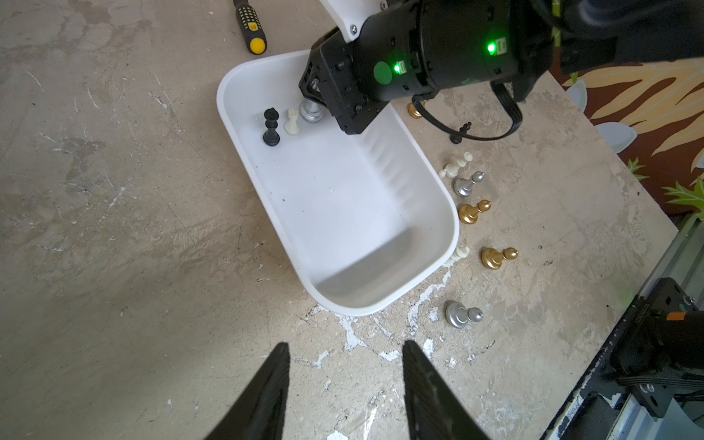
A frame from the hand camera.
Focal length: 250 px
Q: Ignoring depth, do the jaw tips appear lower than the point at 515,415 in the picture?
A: No.
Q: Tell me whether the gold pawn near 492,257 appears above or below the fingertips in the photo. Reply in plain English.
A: The gold pawn near 492,257 appears above the fingertips in the photo.
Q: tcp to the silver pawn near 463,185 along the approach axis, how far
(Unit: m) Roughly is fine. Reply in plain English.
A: The forward distance from the fingertips along the approach axis to the silver pawn near 463,185 is 0.24m.
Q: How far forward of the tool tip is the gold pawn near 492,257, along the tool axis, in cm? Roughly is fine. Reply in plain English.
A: The forward distance from the fingertips along the approach axis to the gold pawn near 492,257 is 18cm.
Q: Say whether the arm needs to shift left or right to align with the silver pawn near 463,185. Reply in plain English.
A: From the hand's current position, the silver pawn near 463,185 is to the right.
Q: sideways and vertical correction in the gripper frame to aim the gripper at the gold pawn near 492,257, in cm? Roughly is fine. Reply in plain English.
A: To center the gold pawn near 492,257 on the tool axis, the gripper moves 17cm right and 9cm down.
